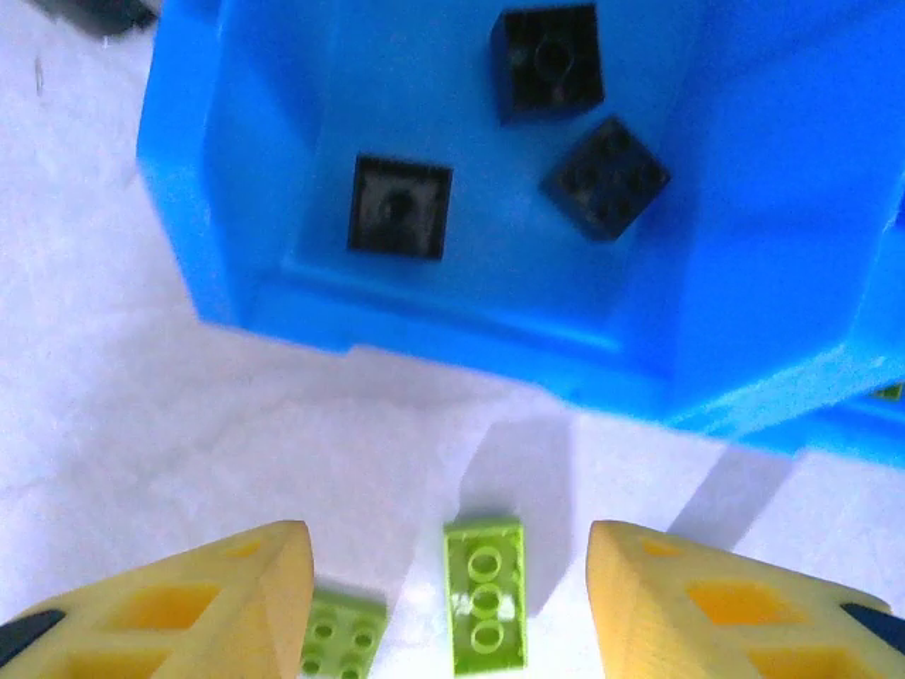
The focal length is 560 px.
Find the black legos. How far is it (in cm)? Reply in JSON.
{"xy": [399, 205], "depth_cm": 18.4}
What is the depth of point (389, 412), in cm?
21.9
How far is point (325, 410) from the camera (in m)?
0.216
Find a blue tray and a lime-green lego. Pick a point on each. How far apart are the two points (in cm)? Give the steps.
Blue tray: pixel (426, 326), depth ~ 16.2 cm
Lime-green lego: pixel (484, 586), depth ~ 22.2 cm
Offset in the image plane ~ 10.5 cm
Depth offset = 22.2 - 16.2 = 6.0 cm
Straight-line distance = sqrt(offset in the image plane**2 + depth offset**2) = sqrt(10.5**2 + 6.0**2) = 12.1 cm
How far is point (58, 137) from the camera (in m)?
0.191
